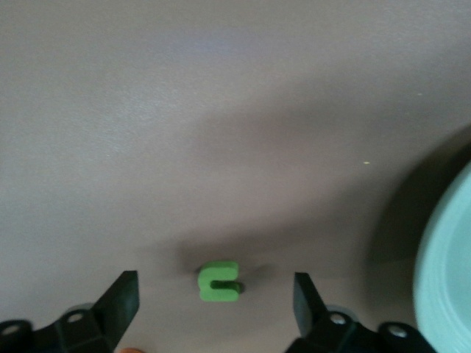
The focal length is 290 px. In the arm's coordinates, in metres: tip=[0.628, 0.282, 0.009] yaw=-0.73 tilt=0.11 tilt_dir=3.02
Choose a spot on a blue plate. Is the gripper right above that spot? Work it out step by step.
Blue plate: at (442, 276)
Where the gripper would land: (220, 274)
Error right in the image ≈ 0.125 m
Error up in the image ≈ 0.006 m
Image right, in the arm's axes = (cos(yaw), sin(yaw)) = (cos(-0.73), sin(-0.73)) = (0.745, -0.667)
Image up, in the arm's axes = (-sin(yaw), cos(yaw)) = (0.667, 0.745)
Move = error right × image right + error up × image up = 0.125 × (0.745, -0.667) + 0.006 × (0.667, 0.745) = (0.097, -0.079) m
New position = tip + move = (0.628, 0.282) + (0.097, -0.079) = (0.725, 0.203) m
Distance to move = √(0.097² + (-0.079)²) = 0.125 m
Lined up (within 0.02 m)? 0.125 ≥ 0.02, so no
